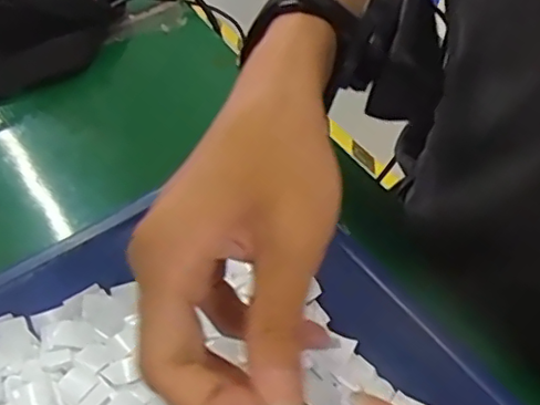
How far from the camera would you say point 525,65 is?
9.18 inches

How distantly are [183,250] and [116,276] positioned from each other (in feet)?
0.492

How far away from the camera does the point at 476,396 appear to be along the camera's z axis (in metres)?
0.285

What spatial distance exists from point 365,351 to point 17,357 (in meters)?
0.176

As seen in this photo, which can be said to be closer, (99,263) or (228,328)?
(228,328)

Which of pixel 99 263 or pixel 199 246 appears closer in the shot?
pixel 199 246

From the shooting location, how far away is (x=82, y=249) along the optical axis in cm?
32.6

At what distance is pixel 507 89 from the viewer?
0.248m

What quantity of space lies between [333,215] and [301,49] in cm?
7.4

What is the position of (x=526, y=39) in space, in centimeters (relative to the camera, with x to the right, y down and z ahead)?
(8.9, -5.7, 22.8)

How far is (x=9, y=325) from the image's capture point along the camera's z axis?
0.310 meters

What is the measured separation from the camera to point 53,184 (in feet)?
1.301

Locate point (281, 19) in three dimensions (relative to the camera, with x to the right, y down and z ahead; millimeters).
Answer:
(5, -80, 280)

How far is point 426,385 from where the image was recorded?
297mm

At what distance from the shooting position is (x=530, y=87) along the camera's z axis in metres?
0.232

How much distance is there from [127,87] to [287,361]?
355mm

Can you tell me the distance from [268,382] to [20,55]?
346 millimetres

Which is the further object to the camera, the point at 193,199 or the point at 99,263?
the point at 99,263

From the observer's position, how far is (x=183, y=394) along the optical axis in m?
0.205

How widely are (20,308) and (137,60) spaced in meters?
0.259

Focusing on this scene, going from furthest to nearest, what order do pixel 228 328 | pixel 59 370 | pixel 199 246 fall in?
1. pixel 59 370
2. pixel 228 328
3. pixel 199 246

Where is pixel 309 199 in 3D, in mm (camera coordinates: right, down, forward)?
(13, -1, 220)

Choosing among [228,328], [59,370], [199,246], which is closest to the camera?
[199,246]
